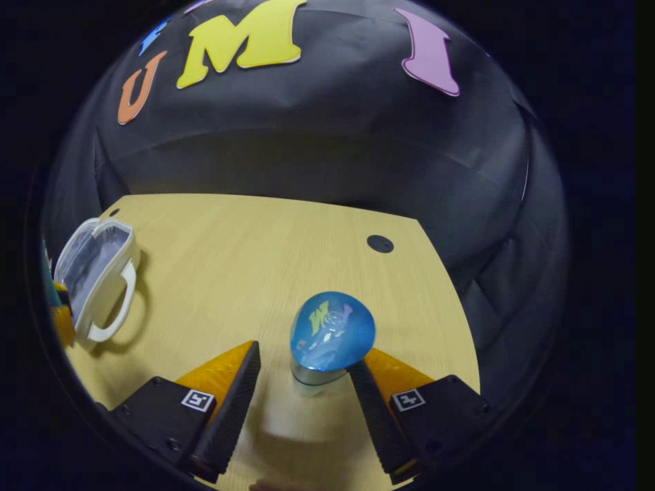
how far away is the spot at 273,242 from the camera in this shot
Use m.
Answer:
0.405 metres
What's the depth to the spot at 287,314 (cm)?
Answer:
27.7 centimetres
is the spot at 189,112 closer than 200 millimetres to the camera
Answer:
no
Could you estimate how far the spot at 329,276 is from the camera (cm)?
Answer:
35.3 centimetres
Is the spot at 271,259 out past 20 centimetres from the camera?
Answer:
yes
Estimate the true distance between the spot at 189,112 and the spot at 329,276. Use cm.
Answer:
58.2 centimetres
